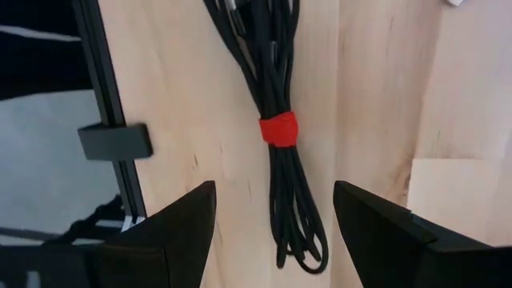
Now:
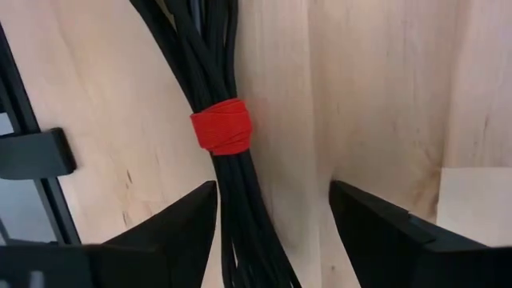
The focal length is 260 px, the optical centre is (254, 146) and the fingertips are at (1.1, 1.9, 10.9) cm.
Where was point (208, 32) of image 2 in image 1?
[279, 65]
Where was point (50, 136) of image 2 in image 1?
[135, 130]
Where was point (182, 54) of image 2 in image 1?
[262, 78]
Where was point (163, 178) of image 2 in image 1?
[224, 163]
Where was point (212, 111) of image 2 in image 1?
[276, 119]
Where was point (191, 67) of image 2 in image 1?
[266, 88]
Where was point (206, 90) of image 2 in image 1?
[274, 104]
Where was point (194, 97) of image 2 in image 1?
[264, 108]
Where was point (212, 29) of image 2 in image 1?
[281, 62]
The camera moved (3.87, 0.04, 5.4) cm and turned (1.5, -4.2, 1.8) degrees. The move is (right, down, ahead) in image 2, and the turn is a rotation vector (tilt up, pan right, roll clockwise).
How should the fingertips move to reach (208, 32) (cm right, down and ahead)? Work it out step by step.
Same point in image 1: (279, 65)
Lens distortion: small
With the camera's turn undone = (279, 65) rotated by (-1.5, 4.2, -1.8) degrees = (296, 71)
Parallax in x = 296 - 208 = 88 px
Pixels from centre = 296 - 254 = 42 px
Depth = (focal length * move right - pixels from centre * move ahead) / parallax = (260 * 3.87 - 42 * 5.4) / 88 = (1006.2 - 226.8) / 88 = 779.4 / 88 = 8.9 cm
Right of the camera = (x - centre x) * depth / focal length = (208 - 254) * 8.9 / 260 = -1.6 cm
Down from the camera = (y - centre y) * depth / focal length = (32 - 146) * 8.9 / 260 = -3.9 cm
From the fingertips = (right, down, depth) - fingertips = (-1.6, -3.9, 8.9) - (1.1, 1.9, 10.9) = (-2.7, -5.8, -2.0) cm
Between the fingers? no
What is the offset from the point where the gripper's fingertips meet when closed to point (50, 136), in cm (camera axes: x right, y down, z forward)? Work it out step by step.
Same point in image 1: (135, 130)
Lens distortion: small
With the camera's turn undone = (135, 130) rotated by (-1.5, 4.2, -1.8) degrees = (157, 141)
Parallax in x = 157 - 50 = 107 px
Pixels from centre = 157 - 254 = -97 px
Depth = (focal length * move right - pixels from centre * move ahead) / parallax = (260 * 3.87 - (-97) * 5.4) / 107 = (1006.2 - (-523.8)) / 107 = 1530 / 107 = 14.3 cm
Right of the camera = (x - centre x) * depth / focal length = (50 - 254) * 14.3 / 260 = -11.2 cm
Down from the camera = (y - centre y) * depth / focal length = (136 - 146) * 14.3 / 260 = -0.6 cm
From the fingertips = (right, down, depth) - fingertips = (-11.2, -0.6, 14.3) - (1.1, 1.9, 10.9) = (-12.3, -2.5, 3.4) cm
Between the fingers? no
